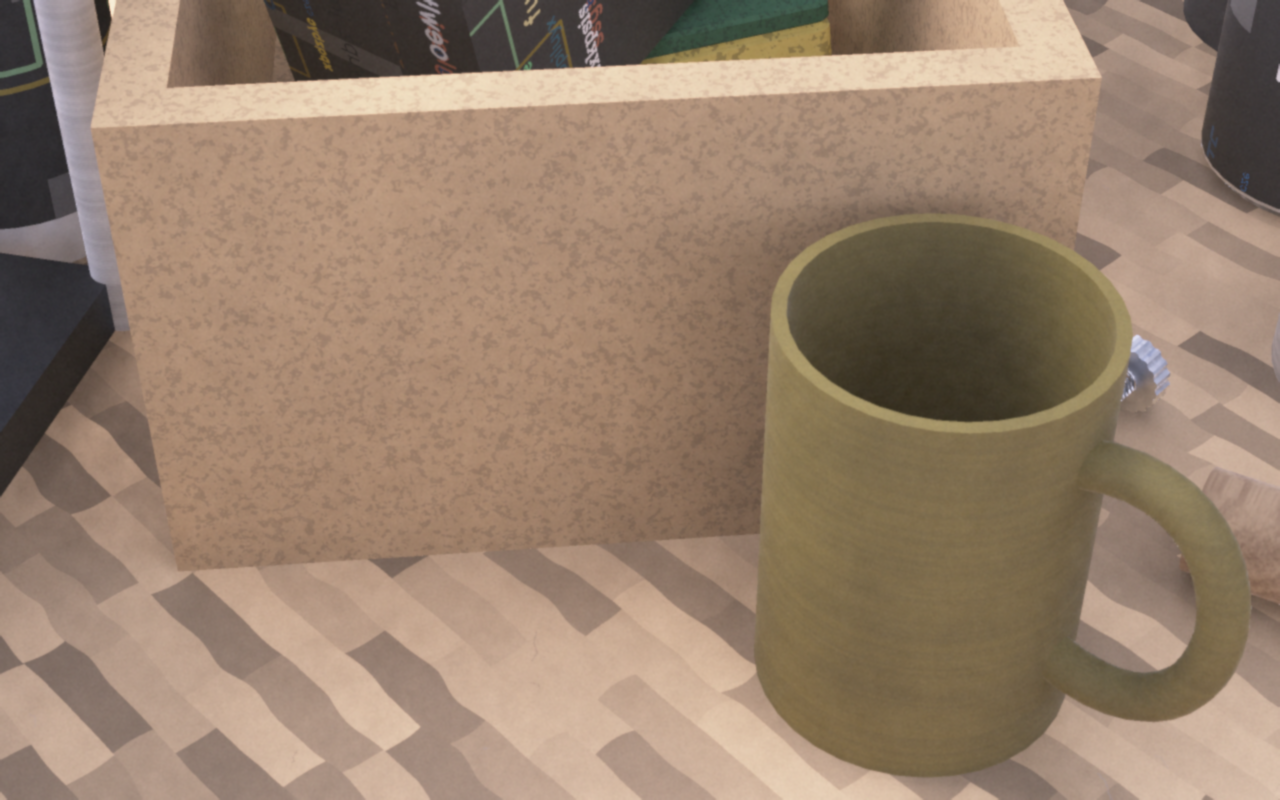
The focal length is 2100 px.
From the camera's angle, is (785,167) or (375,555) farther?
(375,555)

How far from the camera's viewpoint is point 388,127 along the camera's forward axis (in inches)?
16.28

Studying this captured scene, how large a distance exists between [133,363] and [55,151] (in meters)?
0.062

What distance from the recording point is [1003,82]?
42.0cm

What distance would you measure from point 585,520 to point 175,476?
93 mm

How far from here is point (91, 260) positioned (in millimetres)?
541

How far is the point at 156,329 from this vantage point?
17.30 inches

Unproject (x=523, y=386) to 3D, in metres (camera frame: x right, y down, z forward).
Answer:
(-0.025, -0.003, 0.459)

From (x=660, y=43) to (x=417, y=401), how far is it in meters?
0.131

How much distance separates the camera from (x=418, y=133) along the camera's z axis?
1.361 ft

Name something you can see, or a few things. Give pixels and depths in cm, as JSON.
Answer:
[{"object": "mug", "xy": [959, 521], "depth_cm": 39.0}]

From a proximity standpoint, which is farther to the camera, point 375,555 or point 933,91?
point 375,555

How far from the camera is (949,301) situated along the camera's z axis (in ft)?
1.442

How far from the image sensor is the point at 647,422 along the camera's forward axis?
1.537ft

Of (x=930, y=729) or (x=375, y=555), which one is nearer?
(x=930, y=729)

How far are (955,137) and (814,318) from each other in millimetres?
47

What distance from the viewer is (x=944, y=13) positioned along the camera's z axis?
49.7 centimetres

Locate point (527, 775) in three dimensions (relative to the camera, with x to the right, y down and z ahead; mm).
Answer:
(-23, 78, 438)
